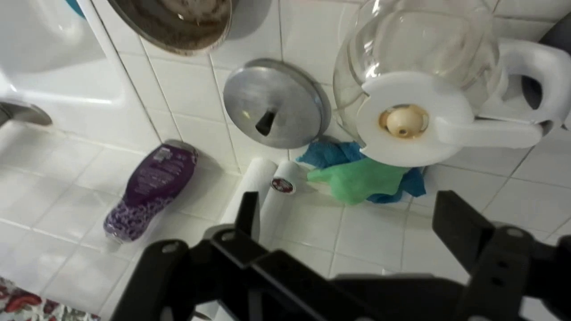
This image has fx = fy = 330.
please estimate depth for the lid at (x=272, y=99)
46.7 centimeters
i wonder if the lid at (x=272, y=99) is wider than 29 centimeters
No
